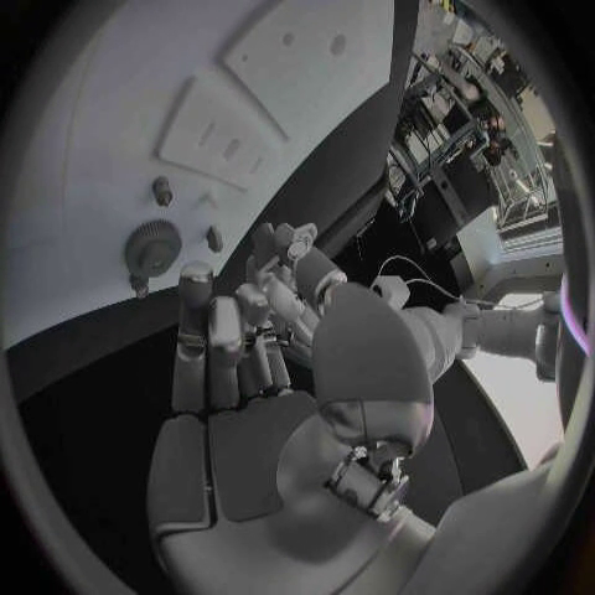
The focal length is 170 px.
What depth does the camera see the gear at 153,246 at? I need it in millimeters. Estimated at 119 mm.
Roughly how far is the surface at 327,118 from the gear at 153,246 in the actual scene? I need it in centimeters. Best guess: 21.8 cm.
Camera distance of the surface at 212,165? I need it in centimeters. The depth is 11.5 cm.
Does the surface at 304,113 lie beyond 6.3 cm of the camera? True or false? True
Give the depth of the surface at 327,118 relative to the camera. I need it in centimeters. 15.2 cm, roughly.
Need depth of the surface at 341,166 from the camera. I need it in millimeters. It's 280 mm away.
